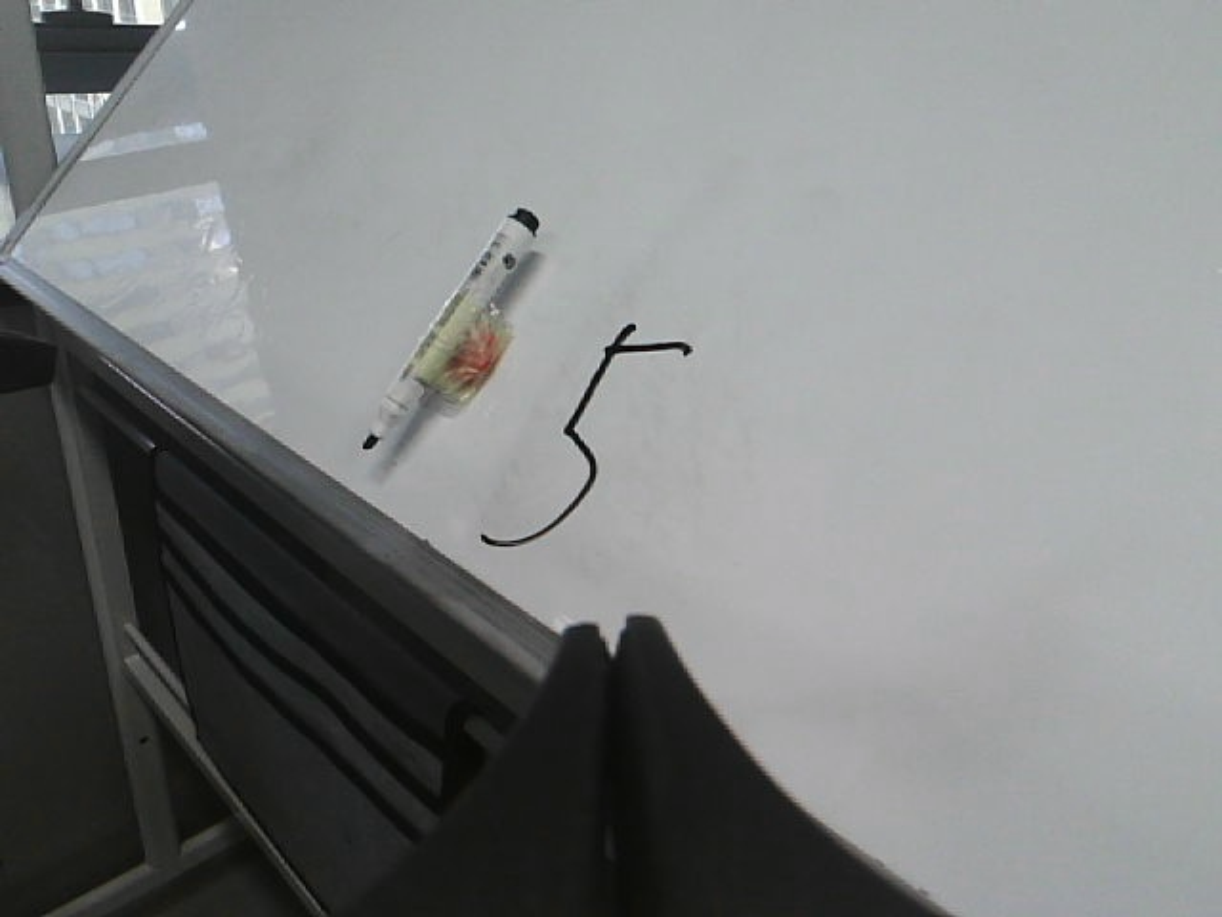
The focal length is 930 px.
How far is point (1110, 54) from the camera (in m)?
0.33
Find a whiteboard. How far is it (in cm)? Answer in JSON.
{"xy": [909, 511], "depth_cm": 30.7}
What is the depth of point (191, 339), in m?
0.60
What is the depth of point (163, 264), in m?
0.66
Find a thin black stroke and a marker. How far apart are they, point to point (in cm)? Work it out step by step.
Thin black stroke: pixel (617, 348), depth ≈ 40.4 cm
Marker: pixel (464, 342), depth ≈ 43.4 cm
Gap in the image plane ≈ 7.1 cm
Depth gap = 43.4 - 40.4 = 3.0 cm
Total distance = sqrt(gap in the image plane^2 + depth gap^2) = sqrt(7.1^2 + 3.0^2) = 7.7 cm
